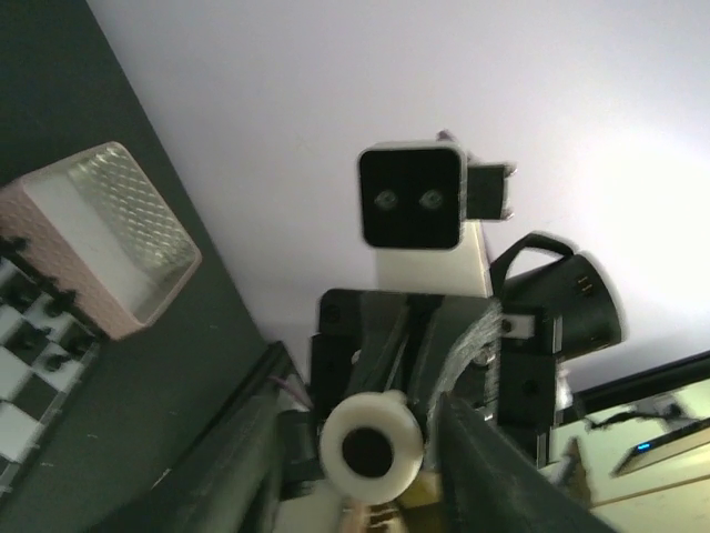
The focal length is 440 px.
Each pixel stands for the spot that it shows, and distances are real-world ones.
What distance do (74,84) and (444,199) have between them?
59.2 cm

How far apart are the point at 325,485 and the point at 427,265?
2.194 feet

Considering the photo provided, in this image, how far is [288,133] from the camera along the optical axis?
70.7 cm

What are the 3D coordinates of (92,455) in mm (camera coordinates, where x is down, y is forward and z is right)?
(165, 382, -235)

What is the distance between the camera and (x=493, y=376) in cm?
15.5

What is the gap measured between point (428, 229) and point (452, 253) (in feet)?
0.049

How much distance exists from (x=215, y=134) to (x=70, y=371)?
466mm

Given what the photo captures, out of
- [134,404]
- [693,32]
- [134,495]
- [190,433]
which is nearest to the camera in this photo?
[134,495]

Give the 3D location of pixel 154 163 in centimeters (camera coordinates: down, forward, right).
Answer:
(-16.0, 65.3, -30.6)

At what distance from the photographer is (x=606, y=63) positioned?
23.84 inches

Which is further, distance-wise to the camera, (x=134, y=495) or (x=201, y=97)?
(x=201, y=97)

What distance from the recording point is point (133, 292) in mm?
508

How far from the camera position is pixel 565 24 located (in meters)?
0.603

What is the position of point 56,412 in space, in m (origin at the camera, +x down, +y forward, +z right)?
(0.117, 0.352, -0.247)

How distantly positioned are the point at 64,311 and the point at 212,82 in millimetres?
462

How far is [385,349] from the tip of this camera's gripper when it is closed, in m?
0.030

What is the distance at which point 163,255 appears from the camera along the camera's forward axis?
56.8cm

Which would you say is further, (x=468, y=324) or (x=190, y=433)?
(x=190, y=433)

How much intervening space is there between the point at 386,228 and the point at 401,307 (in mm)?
39

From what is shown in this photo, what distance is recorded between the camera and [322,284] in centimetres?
76.2

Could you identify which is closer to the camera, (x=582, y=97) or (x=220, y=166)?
(x=582, y=97)

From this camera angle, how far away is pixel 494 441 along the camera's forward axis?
0.227ft

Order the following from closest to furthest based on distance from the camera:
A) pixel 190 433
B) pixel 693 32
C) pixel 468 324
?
pixel 468 324
pixel 190 433
pixel 693 32

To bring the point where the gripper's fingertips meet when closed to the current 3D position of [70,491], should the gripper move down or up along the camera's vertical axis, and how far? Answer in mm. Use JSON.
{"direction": "down", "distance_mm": 149}

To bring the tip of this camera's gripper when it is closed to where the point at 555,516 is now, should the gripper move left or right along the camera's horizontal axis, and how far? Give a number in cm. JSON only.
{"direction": "right", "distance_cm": 2.3}

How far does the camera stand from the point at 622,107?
0.616 meters

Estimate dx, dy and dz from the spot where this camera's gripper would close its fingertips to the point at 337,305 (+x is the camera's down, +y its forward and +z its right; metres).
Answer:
(-0.018, 0.084, -0.008)
